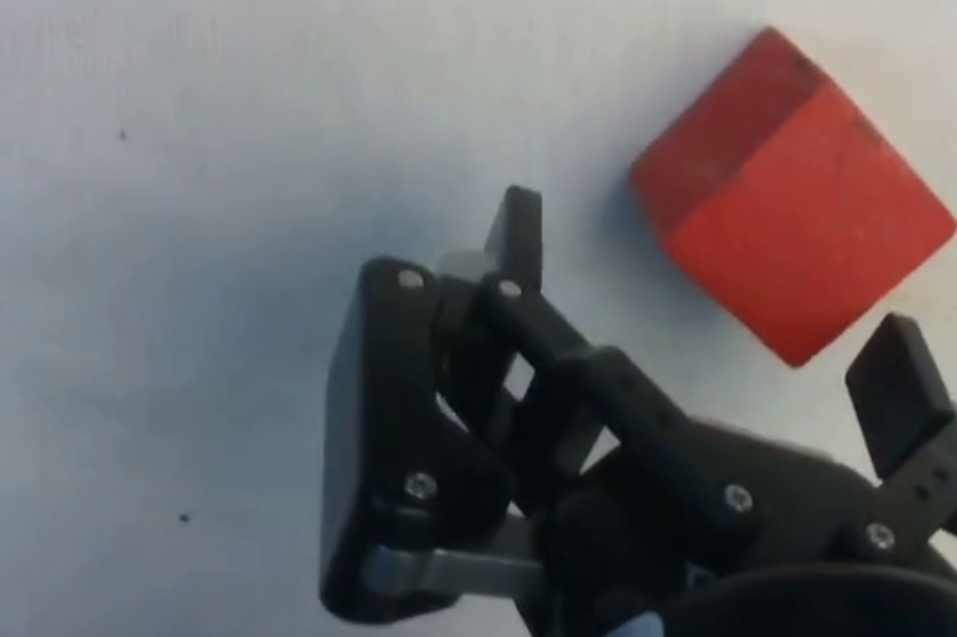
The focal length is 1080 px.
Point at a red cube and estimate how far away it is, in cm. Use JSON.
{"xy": [772, 191], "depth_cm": 23.2}
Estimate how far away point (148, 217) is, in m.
0.268
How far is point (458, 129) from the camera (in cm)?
26.5
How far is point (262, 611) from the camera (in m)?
0.339
